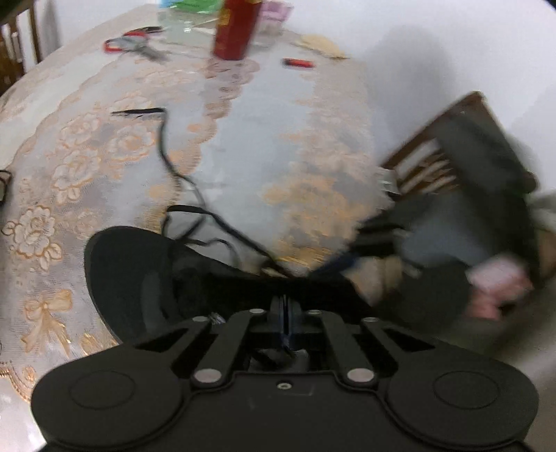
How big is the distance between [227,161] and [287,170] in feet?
0.266

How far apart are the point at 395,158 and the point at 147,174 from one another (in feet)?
2.722

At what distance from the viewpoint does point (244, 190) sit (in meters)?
0.302

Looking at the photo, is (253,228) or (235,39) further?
(235,39)

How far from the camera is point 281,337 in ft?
0.298

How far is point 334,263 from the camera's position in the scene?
0.727ft

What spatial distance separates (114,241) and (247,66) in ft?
1.484

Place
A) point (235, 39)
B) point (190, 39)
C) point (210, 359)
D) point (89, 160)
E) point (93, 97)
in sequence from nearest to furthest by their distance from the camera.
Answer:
point (210, 359)
point (89, 160)
point (93, 97)
point (235, 39)
point (190, 39)

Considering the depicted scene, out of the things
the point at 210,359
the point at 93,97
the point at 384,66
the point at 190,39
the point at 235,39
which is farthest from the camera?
the point at 384,66

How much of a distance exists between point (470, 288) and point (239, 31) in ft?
1.754

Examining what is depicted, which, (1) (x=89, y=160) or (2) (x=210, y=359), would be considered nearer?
(2) (x=210, y=359)

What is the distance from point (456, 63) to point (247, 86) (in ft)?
2.382

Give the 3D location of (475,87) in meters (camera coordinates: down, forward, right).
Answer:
(-0.525, 0.604, 0.665)

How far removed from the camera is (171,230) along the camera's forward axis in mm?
250

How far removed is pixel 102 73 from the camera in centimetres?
31.9

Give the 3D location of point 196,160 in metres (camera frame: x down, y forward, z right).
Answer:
(-0.097, 0.299, -0.111)

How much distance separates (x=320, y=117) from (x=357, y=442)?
468mm

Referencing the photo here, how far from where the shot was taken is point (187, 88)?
14.08 inches

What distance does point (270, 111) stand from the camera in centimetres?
39.0

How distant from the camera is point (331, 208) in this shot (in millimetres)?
335

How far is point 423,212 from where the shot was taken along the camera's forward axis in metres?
0.176

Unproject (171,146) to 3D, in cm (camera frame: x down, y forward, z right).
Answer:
(-11.8, 29.6, -14.6)

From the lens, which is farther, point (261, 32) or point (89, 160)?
point (261, 32)
